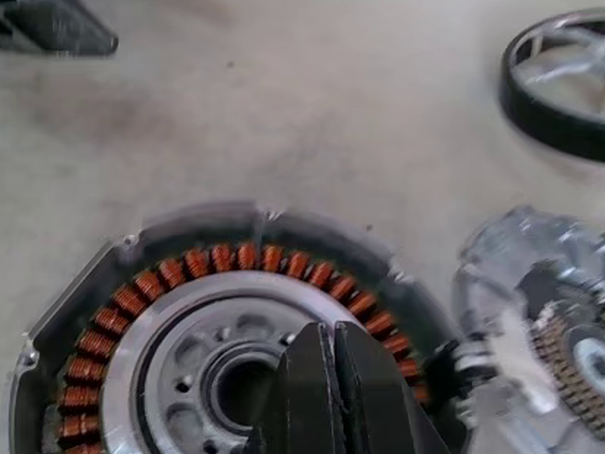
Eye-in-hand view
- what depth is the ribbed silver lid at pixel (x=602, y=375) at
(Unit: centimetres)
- 14.2 centimetres
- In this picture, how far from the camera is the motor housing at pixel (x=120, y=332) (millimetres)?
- 119 millimetres
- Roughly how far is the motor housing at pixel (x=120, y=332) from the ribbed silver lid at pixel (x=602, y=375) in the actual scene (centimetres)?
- 11.5 centimetres
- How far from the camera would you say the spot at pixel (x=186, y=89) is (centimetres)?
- 20.2 centimetres
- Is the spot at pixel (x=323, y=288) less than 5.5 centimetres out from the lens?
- No
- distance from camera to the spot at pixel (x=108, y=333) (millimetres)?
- 120 millimetres
